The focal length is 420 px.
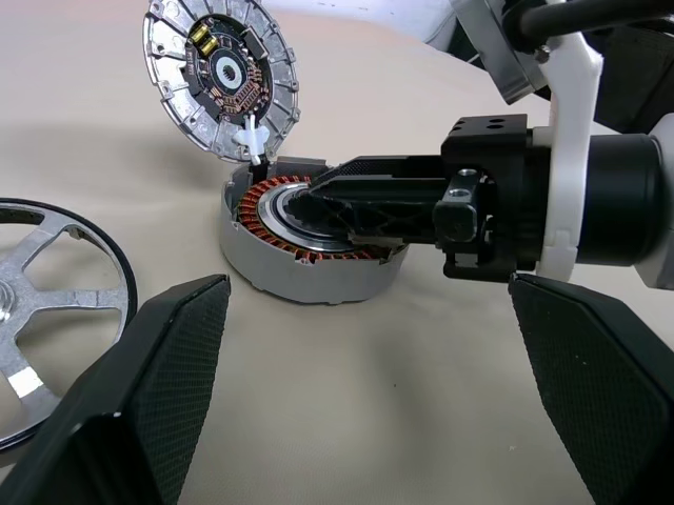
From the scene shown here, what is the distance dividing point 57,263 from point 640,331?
0.19 metres

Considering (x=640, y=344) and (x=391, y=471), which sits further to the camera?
(x=391, y=471)

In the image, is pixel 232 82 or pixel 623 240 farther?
pixel 232 82

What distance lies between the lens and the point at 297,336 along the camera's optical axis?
0.17 m

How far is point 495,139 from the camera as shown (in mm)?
127

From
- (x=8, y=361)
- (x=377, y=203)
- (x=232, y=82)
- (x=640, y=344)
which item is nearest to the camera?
(x=640, y=344)

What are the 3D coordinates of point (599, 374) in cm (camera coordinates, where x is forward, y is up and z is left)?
(6.9, -2.1, -4.4)

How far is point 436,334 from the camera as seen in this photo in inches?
7.32

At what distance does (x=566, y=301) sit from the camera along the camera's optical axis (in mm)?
79

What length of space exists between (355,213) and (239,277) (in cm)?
6.3

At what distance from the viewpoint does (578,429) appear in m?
0.07

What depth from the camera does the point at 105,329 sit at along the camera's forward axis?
147mm

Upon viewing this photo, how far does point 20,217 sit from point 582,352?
0.554 feet

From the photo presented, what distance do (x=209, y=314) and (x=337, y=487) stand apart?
0.232 feet

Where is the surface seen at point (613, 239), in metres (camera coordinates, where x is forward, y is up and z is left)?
(0.130, 0.004, -0.087)

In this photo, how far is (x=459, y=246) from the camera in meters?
0.13

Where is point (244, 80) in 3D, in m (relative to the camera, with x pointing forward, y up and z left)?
(0.212, 0.089, 0.049)

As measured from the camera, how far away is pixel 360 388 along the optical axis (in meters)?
0.15

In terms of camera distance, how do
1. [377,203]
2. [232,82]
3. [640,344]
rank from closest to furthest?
1. [640,344]
2. [377,203]
3. [232,82]

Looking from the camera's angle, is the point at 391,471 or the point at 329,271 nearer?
the point at 391,471

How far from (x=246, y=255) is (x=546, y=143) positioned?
118mm

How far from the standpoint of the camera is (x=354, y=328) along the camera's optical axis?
178 mm

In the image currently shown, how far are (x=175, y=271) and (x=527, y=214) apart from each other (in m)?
0.14
